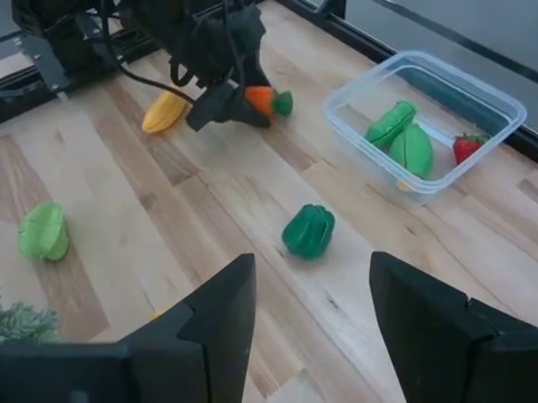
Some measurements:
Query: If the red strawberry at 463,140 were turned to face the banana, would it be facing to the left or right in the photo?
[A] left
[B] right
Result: A
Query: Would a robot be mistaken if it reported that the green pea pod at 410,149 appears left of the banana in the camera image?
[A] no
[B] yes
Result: B
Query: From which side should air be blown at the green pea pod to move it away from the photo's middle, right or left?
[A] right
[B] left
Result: B
